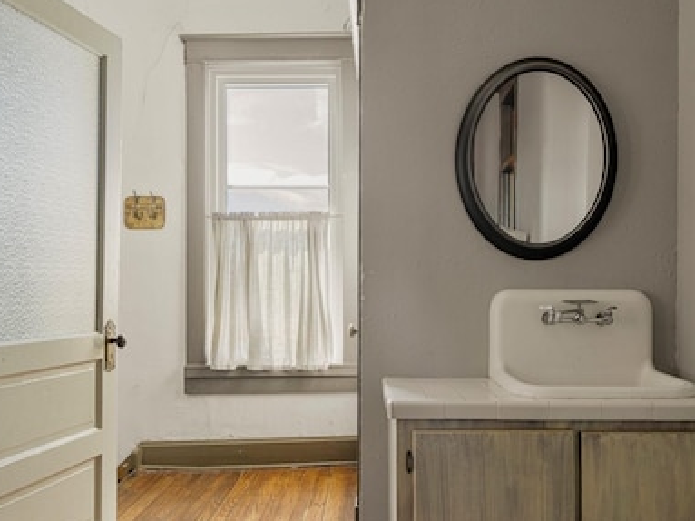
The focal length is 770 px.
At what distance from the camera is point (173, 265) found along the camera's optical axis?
4251mm

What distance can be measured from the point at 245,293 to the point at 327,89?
1.20 metres

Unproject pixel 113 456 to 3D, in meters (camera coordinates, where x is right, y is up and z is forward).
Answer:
(-0.83, -0.70, 2.76)

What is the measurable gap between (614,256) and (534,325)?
1.22 ft

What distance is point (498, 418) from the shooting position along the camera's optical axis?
6.65 ft

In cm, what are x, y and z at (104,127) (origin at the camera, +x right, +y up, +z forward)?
(-84, 46, 273)

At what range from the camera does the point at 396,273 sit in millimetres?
2601

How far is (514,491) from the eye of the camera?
79.1 inches

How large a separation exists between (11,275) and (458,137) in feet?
4.76

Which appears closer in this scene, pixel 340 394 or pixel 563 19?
pixel 563 19

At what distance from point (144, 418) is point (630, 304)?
2783 mm

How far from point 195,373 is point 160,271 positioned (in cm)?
58

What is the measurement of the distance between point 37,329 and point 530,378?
1534 mm

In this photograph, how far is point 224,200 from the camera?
4.27m

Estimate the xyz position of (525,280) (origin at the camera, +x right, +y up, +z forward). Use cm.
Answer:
(60, -7, 258)

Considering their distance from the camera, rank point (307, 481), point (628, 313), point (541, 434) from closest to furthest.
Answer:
point (541, 434) < point (628, 313) < point (307, 481)

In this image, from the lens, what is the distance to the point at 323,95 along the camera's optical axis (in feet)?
14.0

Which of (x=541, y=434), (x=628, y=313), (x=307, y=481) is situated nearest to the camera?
(x=541, y=434)

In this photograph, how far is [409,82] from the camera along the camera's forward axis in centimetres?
262

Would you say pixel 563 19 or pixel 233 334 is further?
pixel 233 334

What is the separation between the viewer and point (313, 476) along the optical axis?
13.2 feet

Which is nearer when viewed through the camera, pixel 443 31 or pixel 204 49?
pixel 443 31

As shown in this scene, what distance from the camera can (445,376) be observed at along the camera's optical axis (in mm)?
2583
